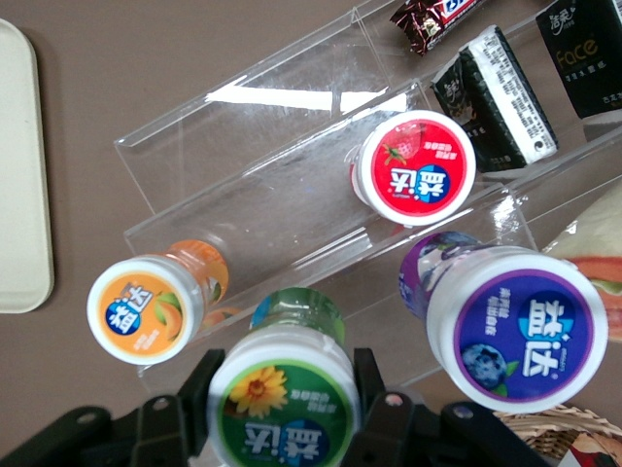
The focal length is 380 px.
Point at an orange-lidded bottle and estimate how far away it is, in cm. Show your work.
Pixel: (147, 308)
Edges: (144, 255), (177, 352)
Size in the image = sqrt((177 - 144)^2 + (352 - 255)^2) = 102 px
Physical size ≈ 5.2 cm
Distance = focal length * physical size / size in the image = 380 * 5.2 / 102 = 19.4 cm
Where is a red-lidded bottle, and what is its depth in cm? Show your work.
Pixel: (413, 167)
Edges: (378, 212), (455, 122)
Size in the image = sqrt((455 - 378)^2 + (212 - 122)^2) = 118 px
Physical size ≈ 5.5 cm
Distance = focal length * physical size / size in the image = 380 * 5.5 / 118 = 17.7 cm
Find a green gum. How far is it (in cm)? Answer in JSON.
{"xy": [282, 405], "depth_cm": 11.9}
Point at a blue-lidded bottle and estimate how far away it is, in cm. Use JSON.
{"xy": [515, 327], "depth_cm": 12.0}
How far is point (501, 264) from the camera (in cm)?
12.1
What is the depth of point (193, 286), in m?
0.193
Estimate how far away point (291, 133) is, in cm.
33.9
